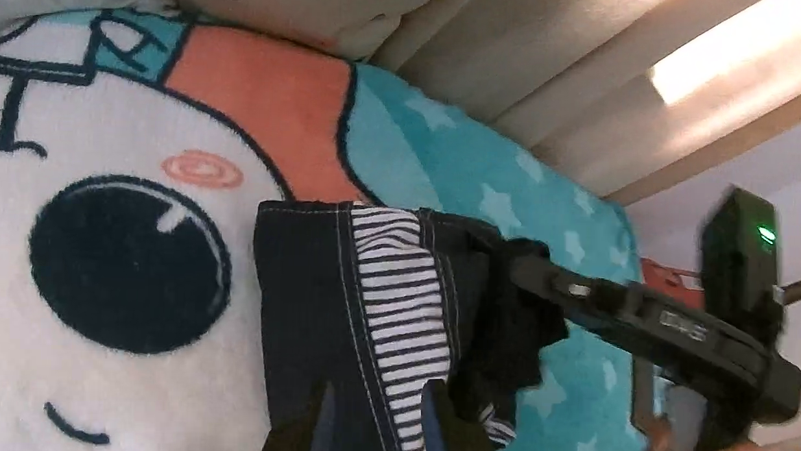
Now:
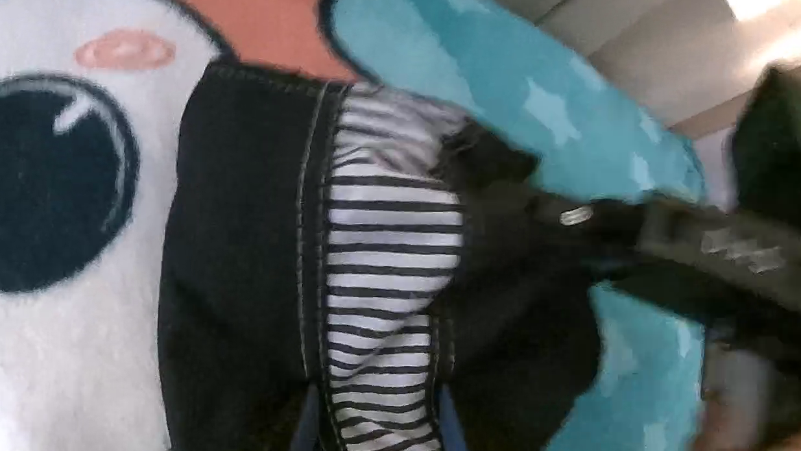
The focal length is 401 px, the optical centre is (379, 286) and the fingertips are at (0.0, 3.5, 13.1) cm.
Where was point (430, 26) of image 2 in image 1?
[412, 148]
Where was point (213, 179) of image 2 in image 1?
[284, 285]
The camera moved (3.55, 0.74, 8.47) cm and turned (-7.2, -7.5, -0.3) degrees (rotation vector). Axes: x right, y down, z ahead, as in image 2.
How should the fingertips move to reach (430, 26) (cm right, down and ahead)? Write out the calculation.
Match in image 1: (412, 148)
Lens distortion: too large to triangulate
Depth by eye ~ 20.6 cm
Right of the camera ~ 3.1 cm
Down from the camera ~ -15.8 cm
Offset = (right, down, depth) - fingertips = (3.1, -15.8, 20.6) - (0.0, 3.5, 13.1) = (3.1, -19.3, 7.5) cm
Would the fingertips close on that exact spot? no
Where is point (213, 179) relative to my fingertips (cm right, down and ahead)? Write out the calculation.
Match in image 1: (284, 285)
Lens distortion: too large to triangulate
Depth by eye ~ 11.3 cm
Right of the camera ~ -5.1 cm
Down from the camera ~ -3.3 cm
Offset = (right, down, depth) - fingertips = (-5.1, -3.3, 11.3) - (0.0, 3.5, 13.1) = (-5.1, -6.8, -1.8) cm
Would the fingertips close on that exact spot? no
